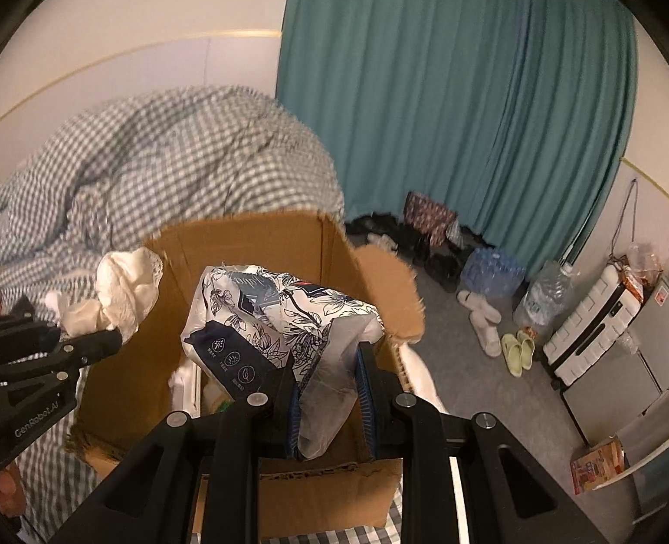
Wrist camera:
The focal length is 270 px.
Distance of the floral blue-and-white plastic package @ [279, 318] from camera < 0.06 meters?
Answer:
no
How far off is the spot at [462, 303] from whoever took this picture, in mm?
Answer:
about 1353 millimeters
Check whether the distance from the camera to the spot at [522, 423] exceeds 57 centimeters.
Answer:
yes
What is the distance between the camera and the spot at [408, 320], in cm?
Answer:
about 19.2 centimeters
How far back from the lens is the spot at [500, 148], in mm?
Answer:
about 1569 millimeters
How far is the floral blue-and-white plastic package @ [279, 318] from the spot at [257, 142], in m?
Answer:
about 0.451 meters
